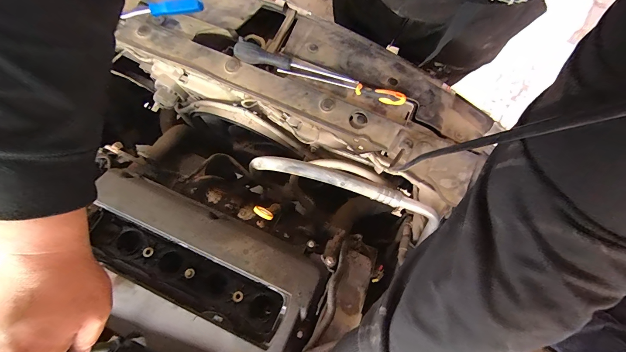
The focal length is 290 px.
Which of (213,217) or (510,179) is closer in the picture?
(510,179)

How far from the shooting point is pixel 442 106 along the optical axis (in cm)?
51.0

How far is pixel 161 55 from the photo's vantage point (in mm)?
539

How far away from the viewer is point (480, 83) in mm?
1351

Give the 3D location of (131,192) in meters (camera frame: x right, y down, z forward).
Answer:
(-0.296, 0.027, 0.476)

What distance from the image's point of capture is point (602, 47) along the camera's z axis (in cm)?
18.4

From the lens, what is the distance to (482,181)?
248mm

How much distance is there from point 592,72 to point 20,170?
405 mm

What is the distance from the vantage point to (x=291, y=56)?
1.731ft

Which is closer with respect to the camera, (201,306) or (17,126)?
(17,126)

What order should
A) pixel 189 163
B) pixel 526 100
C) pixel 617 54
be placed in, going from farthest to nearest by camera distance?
1. pixel 526 100
2. pixel 189 163
3. pixel 617 54

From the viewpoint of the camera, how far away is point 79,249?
265 millimetres

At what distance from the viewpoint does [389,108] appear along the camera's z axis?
1.666 feet

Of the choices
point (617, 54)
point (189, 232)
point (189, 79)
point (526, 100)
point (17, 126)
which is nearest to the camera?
point (617, 54)

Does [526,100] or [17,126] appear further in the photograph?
[526,100]

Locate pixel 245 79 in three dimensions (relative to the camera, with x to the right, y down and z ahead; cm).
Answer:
(-12.2, -17.4, 52.4)

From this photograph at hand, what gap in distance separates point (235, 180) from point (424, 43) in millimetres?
707

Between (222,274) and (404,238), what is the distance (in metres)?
0.380

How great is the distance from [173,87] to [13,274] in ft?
1.675

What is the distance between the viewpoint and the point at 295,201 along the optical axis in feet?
2.663

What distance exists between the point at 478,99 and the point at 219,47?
4.013 feet

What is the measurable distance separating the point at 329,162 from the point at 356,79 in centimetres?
15.8

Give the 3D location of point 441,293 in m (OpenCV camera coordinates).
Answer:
(0.110, 0.100, 0.249)
